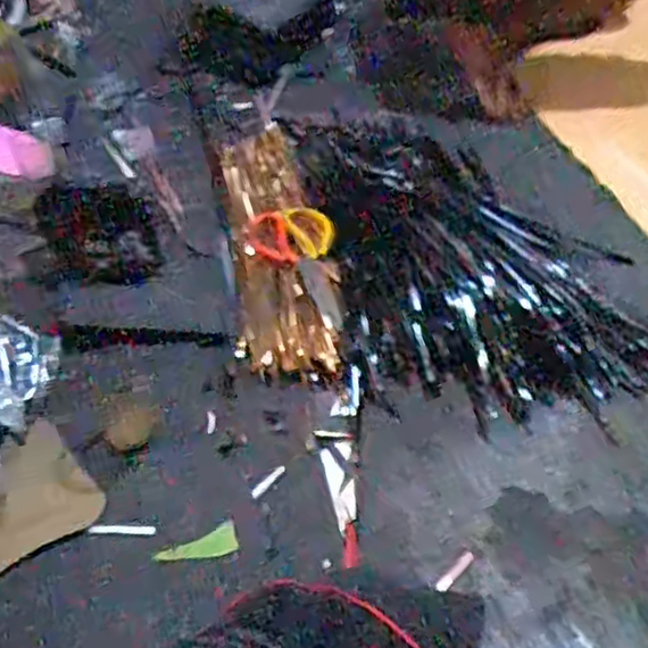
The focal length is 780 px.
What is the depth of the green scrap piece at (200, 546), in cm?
71.8
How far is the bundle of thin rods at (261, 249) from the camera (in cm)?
100.3
